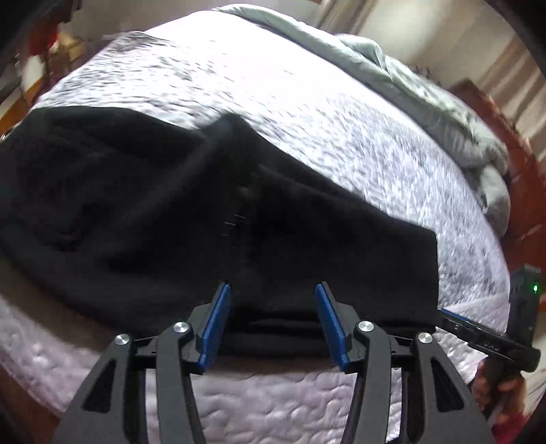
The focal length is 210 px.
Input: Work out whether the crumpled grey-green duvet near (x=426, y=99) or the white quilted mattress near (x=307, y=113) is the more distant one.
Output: the crumpled grey-green duvet
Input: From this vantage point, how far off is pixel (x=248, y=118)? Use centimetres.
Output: 26.1 cm
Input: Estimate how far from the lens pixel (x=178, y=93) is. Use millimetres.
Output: 241 mm
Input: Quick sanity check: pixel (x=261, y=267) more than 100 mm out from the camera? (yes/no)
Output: yes
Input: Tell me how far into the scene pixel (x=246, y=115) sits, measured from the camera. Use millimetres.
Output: 262 mm
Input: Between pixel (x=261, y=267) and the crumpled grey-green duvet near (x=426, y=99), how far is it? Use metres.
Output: 1.036 m
